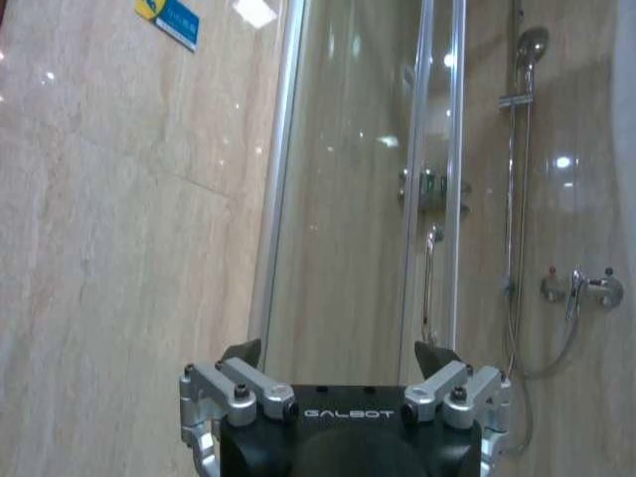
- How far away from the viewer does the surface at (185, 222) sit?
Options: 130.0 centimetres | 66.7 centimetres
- 66.7 centimetres
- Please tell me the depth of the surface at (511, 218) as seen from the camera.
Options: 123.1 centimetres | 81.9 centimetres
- 123.1 centimetres
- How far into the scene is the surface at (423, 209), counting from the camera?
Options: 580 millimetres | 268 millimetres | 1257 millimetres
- 580 millimetres
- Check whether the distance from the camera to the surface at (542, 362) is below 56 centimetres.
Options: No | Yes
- No
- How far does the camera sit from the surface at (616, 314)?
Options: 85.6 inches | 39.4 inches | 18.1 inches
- 39.4 inches
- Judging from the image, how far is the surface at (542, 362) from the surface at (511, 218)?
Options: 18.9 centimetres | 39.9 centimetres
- 39.9 centimetres
